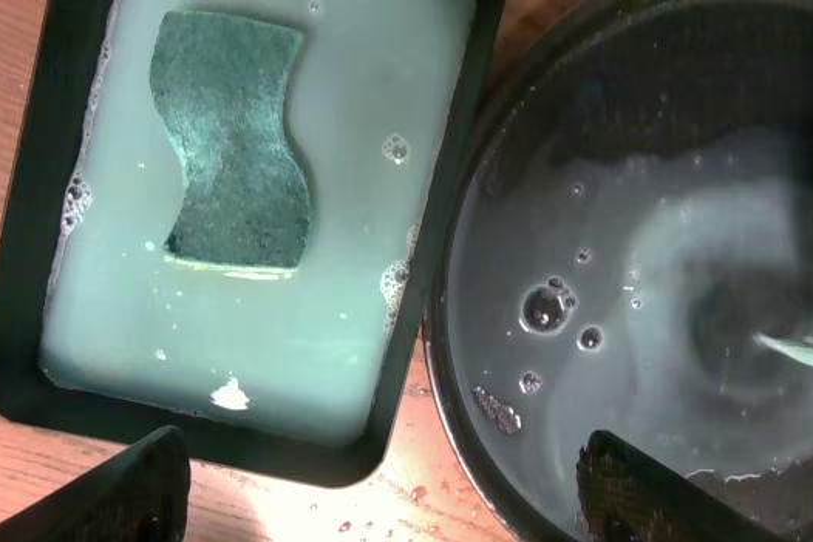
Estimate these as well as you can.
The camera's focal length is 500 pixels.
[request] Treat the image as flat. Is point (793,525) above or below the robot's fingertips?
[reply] below
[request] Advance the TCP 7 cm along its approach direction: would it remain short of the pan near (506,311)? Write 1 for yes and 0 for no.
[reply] 1
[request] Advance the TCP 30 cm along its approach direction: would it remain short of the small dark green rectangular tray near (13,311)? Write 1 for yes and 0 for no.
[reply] 0
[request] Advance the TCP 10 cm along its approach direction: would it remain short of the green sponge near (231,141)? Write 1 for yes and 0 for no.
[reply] 1
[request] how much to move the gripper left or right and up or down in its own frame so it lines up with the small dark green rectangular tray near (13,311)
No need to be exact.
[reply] left 0.17 m, then down 0.04 m
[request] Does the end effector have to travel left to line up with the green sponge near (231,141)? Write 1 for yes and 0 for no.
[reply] 1
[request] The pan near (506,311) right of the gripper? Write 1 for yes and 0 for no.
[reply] 1
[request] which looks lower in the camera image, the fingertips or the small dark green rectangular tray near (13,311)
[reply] the fingertips
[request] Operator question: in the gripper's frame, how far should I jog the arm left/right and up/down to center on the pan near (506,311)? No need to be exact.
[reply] right 0.07 m, then down 0.06 m
